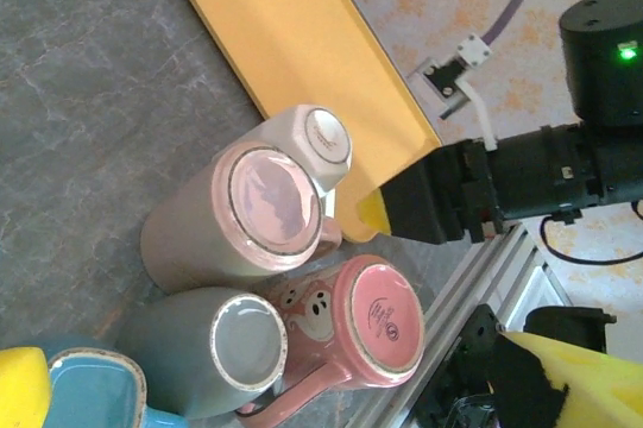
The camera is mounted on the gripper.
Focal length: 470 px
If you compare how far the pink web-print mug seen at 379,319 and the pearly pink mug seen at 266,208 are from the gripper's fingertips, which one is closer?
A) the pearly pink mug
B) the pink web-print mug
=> A
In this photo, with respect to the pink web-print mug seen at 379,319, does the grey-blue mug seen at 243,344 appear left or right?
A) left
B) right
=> A
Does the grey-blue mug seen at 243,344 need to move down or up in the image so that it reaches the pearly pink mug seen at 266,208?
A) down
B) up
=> B
